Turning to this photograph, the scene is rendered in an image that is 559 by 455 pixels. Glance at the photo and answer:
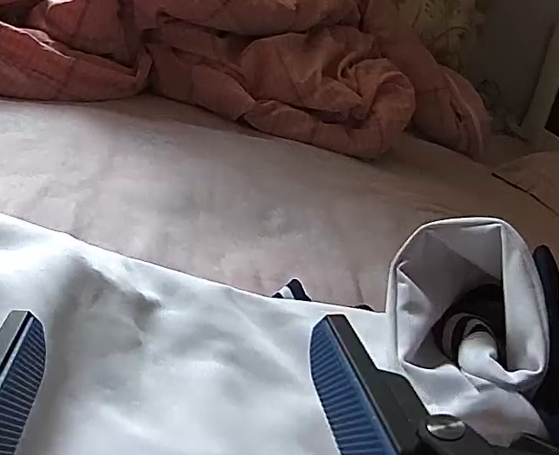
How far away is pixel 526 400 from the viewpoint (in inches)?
8.54

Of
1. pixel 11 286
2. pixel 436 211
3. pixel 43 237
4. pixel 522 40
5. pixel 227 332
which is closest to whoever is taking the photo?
pixel 11 286

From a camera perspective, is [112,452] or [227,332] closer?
[112,452]

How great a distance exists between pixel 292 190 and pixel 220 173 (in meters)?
0.086

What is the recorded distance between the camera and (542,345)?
225mm

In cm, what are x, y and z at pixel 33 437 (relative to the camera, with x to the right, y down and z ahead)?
(-8.3, 7.7, 15.9)

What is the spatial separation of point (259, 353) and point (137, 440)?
100 millimetres

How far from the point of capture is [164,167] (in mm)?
542

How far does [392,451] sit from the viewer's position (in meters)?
0.080

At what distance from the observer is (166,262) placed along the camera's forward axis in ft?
1.288

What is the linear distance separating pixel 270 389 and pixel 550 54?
163.6 cm

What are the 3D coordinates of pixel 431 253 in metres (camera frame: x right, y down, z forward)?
(0.087, 0.016, 0.289)

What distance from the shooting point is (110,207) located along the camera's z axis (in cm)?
43.8

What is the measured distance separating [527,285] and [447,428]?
0.191m

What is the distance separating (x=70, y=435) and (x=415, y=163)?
2.567ft

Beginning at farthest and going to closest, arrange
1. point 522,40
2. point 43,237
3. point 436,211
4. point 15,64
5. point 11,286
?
point 522,40 > point 436,211 > point 15,64 > point 43,237 > point 11,286

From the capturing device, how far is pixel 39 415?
16.8 centimetres

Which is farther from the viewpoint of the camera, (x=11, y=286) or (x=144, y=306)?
(x=144, y=306)

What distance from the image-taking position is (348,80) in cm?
83.6

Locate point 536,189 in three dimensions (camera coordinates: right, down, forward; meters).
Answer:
(0.511, -0.064, 0.936)

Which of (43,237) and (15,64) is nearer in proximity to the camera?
(43,237)

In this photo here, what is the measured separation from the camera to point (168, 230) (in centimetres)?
43.6

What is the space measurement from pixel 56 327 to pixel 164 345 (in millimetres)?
59
